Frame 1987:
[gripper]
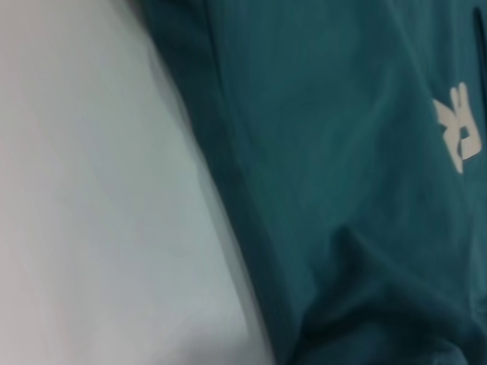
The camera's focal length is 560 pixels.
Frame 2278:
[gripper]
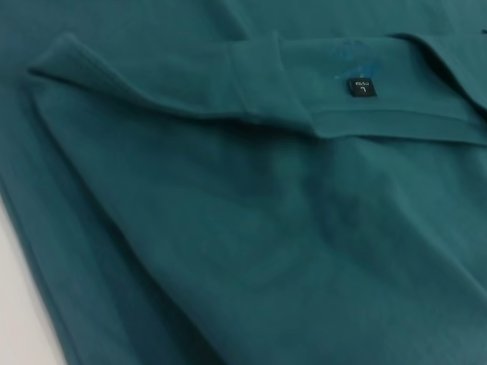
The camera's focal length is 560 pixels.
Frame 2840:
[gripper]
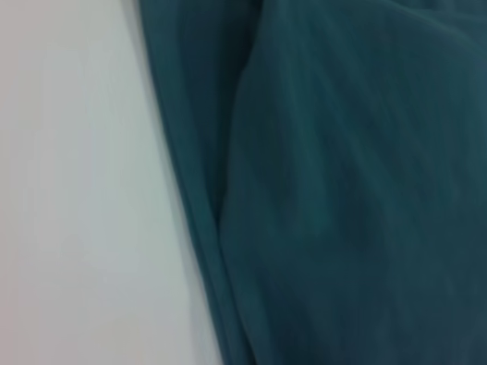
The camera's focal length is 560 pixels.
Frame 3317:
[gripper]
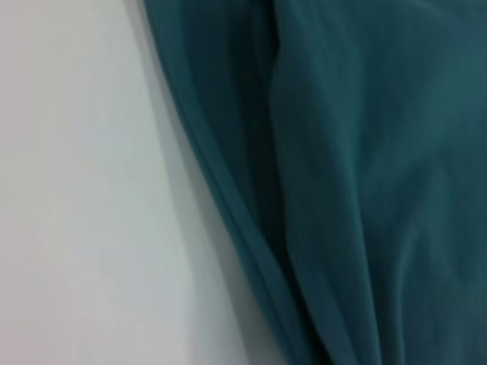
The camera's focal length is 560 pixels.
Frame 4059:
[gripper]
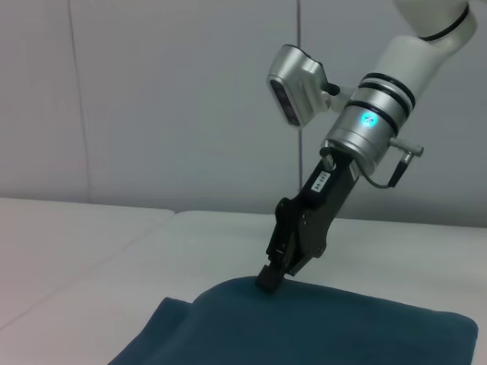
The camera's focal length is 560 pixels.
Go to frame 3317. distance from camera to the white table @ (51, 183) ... 207 millimetres.
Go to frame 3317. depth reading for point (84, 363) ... 190 millimetres.
